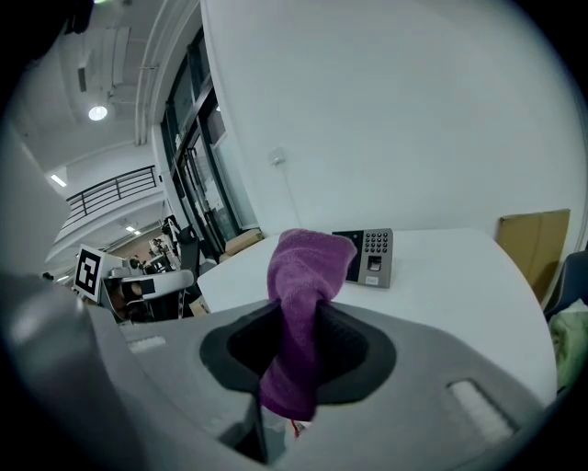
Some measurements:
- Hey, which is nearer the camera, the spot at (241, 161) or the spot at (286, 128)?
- The spot at (286, 128).
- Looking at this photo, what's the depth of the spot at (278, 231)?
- 1023 mm.
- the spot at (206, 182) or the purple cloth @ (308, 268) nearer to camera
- The purple cloth @ (308, 268).
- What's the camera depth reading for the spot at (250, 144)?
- 851 mm.
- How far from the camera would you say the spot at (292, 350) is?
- 89 mm.
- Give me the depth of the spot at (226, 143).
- 1484 mm.
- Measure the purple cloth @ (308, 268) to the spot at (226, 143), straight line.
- 2023 mm.
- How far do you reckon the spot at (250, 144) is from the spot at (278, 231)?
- 655 mm.
